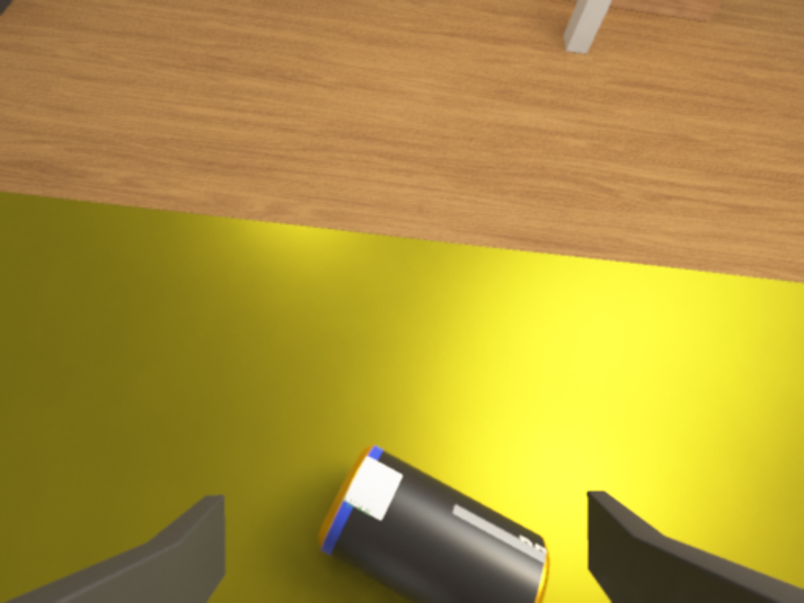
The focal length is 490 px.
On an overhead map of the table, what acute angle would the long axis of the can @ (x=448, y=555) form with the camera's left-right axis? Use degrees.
approx. 26°
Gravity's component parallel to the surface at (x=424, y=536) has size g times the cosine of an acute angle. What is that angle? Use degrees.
approx. 84°
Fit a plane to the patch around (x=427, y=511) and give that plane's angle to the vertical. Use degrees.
approx. 74°
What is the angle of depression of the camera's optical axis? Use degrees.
approx. 60°
